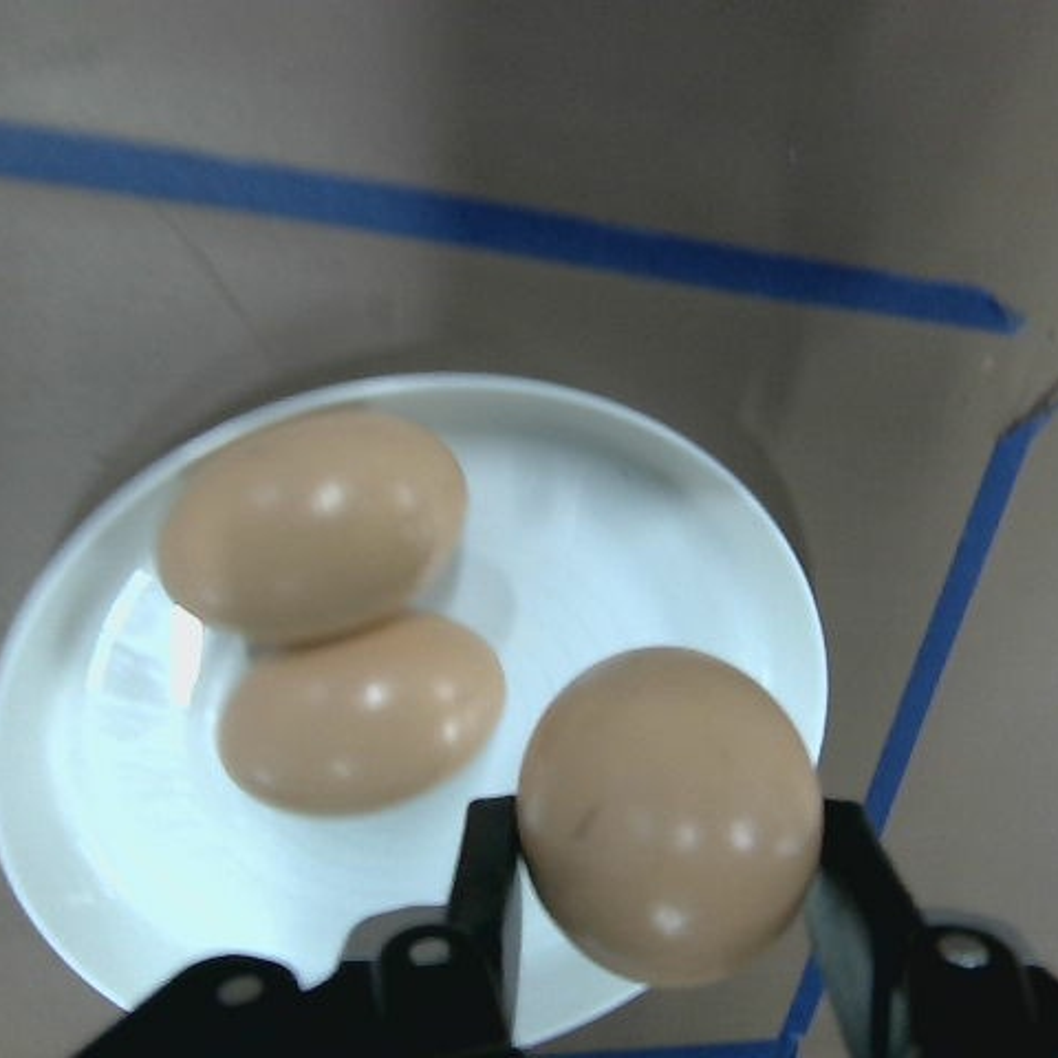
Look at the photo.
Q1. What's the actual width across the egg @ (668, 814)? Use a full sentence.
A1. The real-world width of the egg @ (668, 814) is close to 3.8 cm.

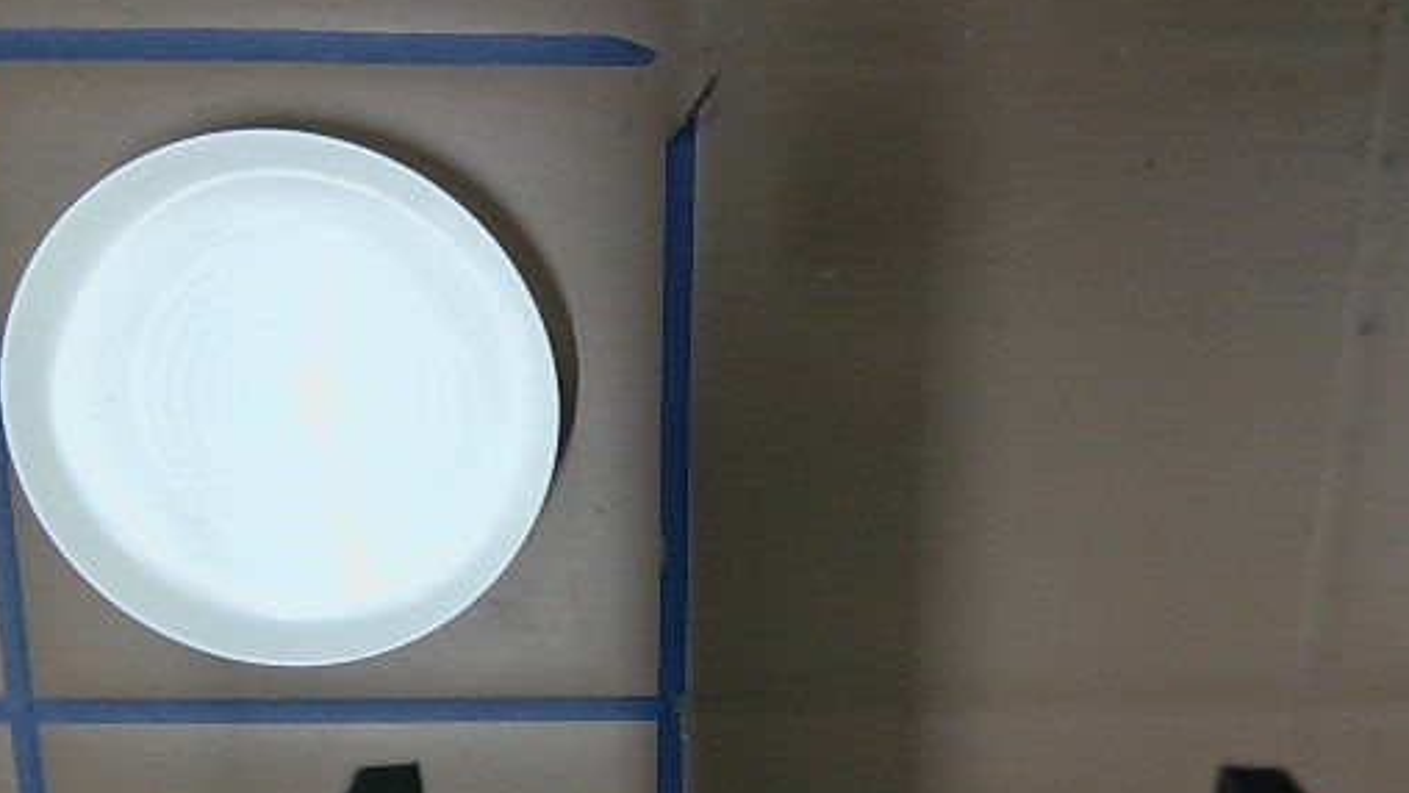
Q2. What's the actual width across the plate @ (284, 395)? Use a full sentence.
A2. The real-world width of the plate @ (284, 395) is close to 18.6 cm.

